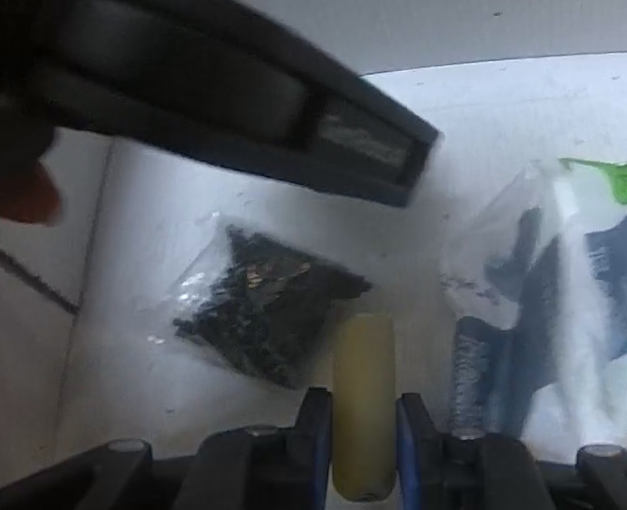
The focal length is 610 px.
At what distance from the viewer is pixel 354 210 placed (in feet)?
0.754

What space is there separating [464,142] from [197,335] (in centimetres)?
12.2

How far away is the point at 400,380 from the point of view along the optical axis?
19.6cm

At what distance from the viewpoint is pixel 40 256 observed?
223 millimetres

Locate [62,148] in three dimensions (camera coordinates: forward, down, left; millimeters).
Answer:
(244, -44, 107)

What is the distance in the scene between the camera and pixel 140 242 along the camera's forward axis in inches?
9.89

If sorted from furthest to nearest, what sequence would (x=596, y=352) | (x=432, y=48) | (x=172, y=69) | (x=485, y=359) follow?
(x=432, y=48)
(x=485, y=359)
(x=596, y=352)
(x=172, y=69)

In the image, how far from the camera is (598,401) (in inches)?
4.79

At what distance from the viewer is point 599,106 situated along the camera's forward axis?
8.71 inches

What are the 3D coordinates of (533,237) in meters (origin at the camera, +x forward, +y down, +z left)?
(0.168, -0.005, -0.062)

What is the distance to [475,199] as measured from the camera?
21.9 centimetres

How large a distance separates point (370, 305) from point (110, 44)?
0.498 feet

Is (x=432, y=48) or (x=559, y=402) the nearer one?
(x=559, y=402)

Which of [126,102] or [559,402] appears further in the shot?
[559,402]

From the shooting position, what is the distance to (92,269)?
0.251 meters

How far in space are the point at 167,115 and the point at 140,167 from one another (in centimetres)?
20.3

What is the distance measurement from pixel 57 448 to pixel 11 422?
1.10 inches

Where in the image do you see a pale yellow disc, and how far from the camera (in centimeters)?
(362, 407), 12.7 centimeters

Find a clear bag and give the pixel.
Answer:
(580,299)
